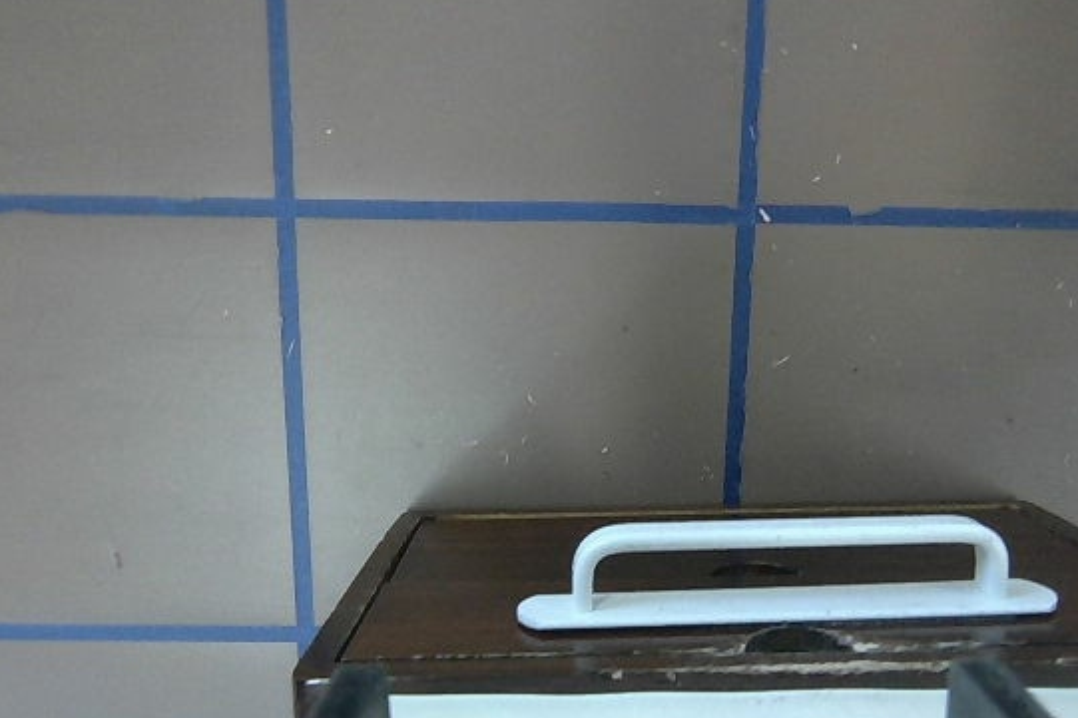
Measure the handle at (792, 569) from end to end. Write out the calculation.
True span: about 16.4 cm
Edges: (573, 577), (1007, 563)
Apparent span = sqrt((1007 - 573)^2 + (577 - 563)^2) = 434 px
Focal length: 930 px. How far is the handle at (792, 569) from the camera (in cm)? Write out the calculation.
Depth = focal length * true span / apparent span = 930 * 16.4 / 434 = 35.1 cm
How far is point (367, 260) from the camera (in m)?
0.488
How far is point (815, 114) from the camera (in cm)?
47.7
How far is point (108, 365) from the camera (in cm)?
49.6
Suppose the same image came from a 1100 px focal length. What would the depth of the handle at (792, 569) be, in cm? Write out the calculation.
Depth = focal length * true span / apparent span = 1100 * 16.4 / 434 = 41.6 cm
